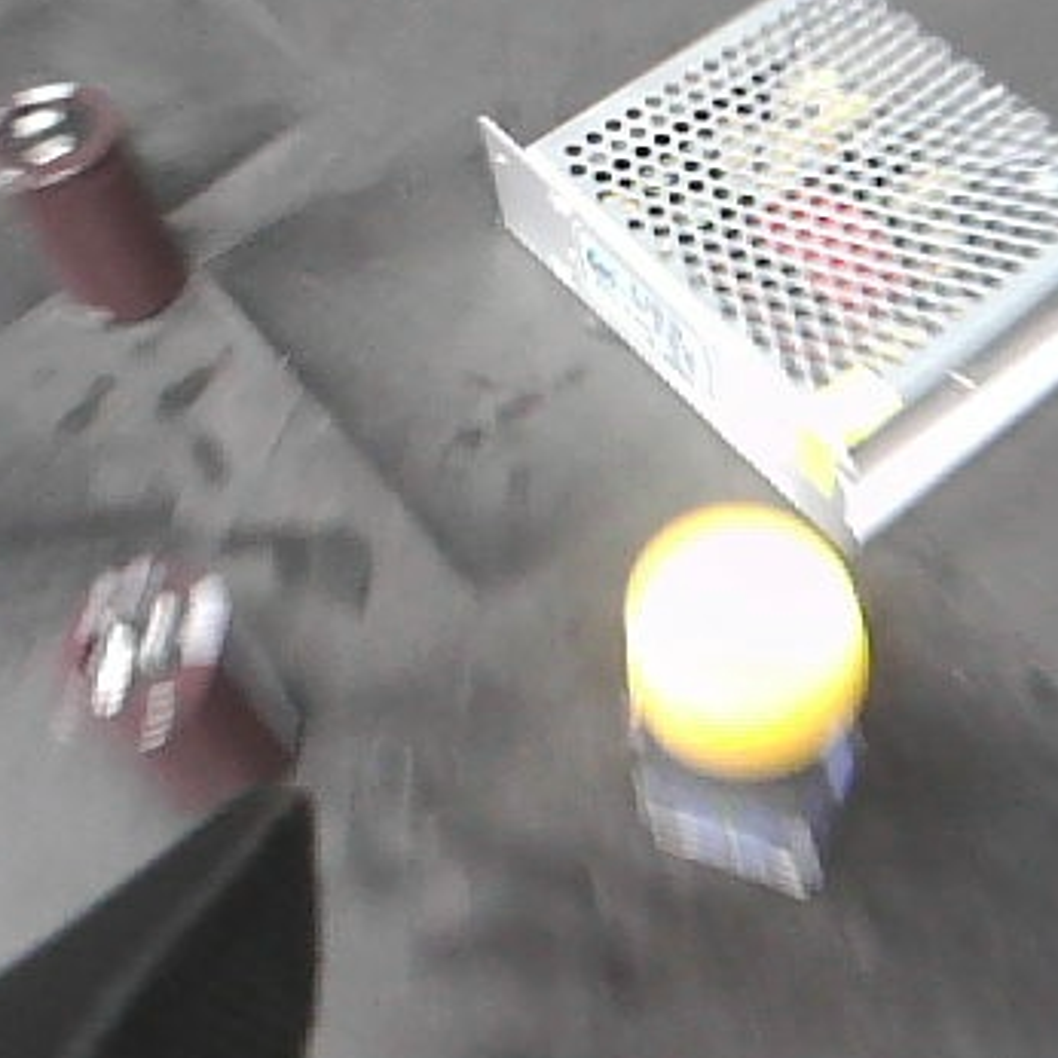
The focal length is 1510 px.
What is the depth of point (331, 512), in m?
0.342
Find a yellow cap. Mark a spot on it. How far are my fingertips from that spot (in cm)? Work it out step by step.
Where the fingertips would meet: at (744, 892), depth ~ 12.0 cm
Yellow cap: at (741, 613), depth ~ 24.5 cm
Ahead = object depth - fingertip depth = 24.5 - 12.0 = 12.5 cm
Right of the fingertips ~ 0.0 cm
Down from the fingertips ~ -1.4 cm
Distance = sqrt(ahead**2 + right**2 + down**2) = sqrt(12.5**2 + 0.0**2 + (-1.4)**2) = 12.6 cm
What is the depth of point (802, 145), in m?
0.347
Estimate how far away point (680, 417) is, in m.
0.353
